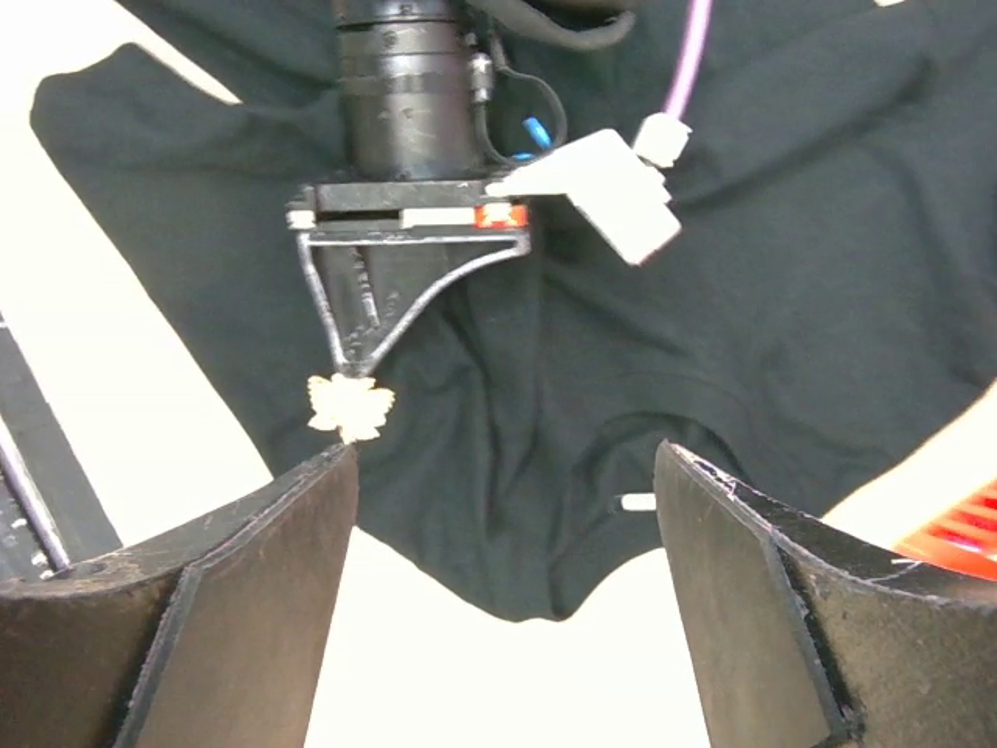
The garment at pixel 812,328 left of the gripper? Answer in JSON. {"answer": false}
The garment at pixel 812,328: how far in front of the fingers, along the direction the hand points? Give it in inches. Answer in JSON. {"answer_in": 5.9}
